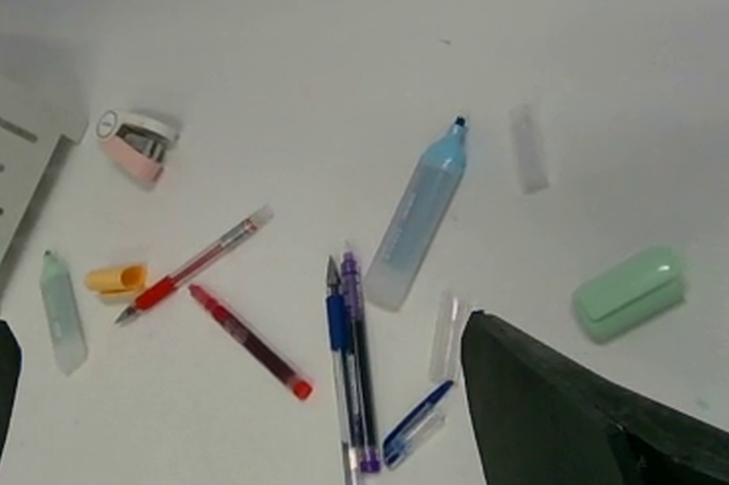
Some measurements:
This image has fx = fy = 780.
the mint green eraser at (641, 286)_width: 25 mm
physical length of the mint green eraser at (641, 286): 45 mm
estimated depth of the mint green eraser at (641, 286): 312 mm
